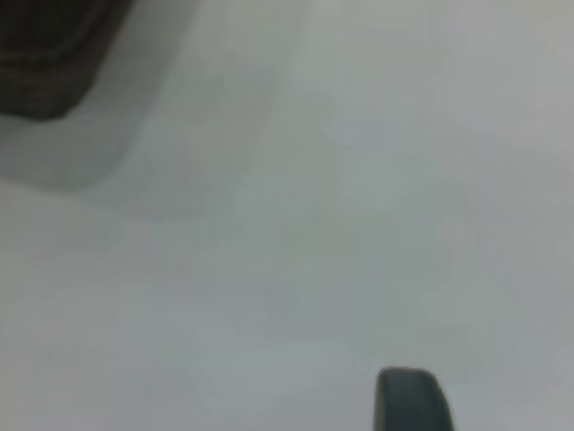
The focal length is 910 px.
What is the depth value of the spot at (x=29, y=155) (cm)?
Its depth is about 48.0 cm.
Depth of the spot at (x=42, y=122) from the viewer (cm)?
The spot at (x=42, y=122) sits about 49.0 cm away.
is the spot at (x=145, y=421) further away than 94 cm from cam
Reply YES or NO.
NO
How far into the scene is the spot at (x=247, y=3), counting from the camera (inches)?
Estimated at 21.3 in.
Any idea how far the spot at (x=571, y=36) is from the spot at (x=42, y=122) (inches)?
They're about 12.1 in apart.
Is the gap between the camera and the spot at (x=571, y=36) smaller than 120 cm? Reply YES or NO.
YES
